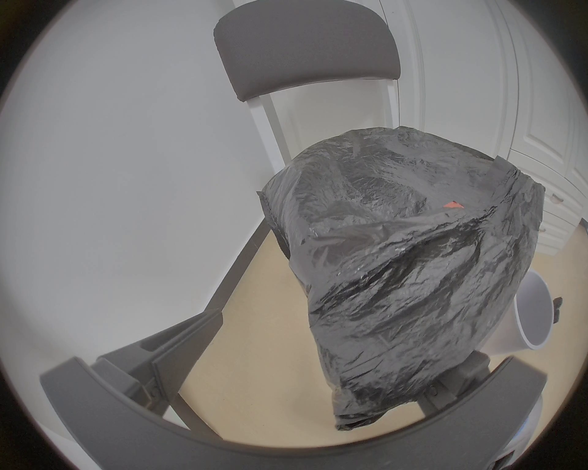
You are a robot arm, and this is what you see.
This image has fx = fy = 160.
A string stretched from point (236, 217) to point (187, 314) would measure 47.7 cm.
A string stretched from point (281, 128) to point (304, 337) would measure 75.8 cm.
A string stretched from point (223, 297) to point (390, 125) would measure 90.0 cm.
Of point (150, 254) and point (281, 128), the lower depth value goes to point (150, 254).
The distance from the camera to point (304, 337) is 49.3 cm.
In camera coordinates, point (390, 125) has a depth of 32.7 cm.
